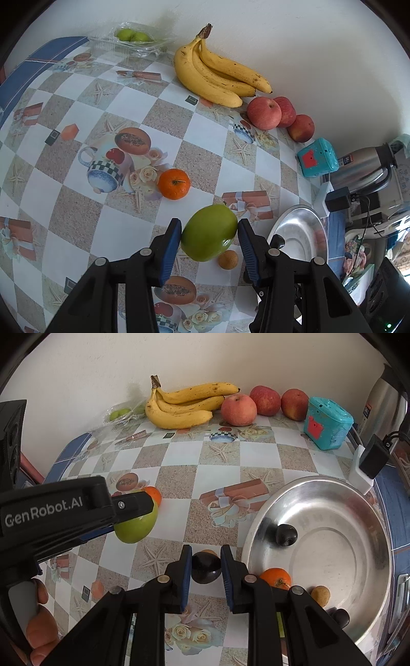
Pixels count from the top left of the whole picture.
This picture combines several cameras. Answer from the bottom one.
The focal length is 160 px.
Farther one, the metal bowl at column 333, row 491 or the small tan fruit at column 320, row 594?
The metal bowl
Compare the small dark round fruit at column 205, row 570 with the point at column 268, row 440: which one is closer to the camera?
The small dark round fruit at column 205, row 570
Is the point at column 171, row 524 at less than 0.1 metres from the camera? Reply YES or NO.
NO
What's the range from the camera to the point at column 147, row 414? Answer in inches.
Approx. 11.8 inches
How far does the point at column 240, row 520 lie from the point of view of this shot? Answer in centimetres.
Approx. 18.9 centimetres
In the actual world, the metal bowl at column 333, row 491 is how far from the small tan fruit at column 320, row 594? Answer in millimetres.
Approx. 134 millimetres
